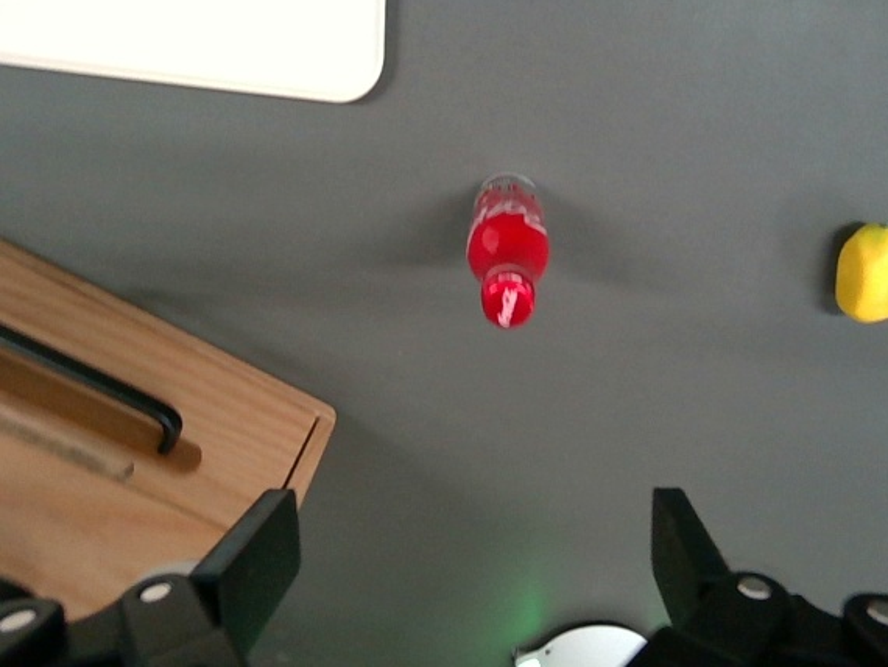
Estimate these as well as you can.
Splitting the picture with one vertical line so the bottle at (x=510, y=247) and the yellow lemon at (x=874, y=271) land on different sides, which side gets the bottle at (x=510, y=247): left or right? Left
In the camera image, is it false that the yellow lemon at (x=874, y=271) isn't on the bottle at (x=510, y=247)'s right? Yes
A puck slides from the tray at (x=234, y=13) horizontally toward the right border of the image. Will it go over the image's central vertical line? Yes
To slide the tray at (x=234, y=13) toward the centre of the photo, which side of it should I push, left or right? Left
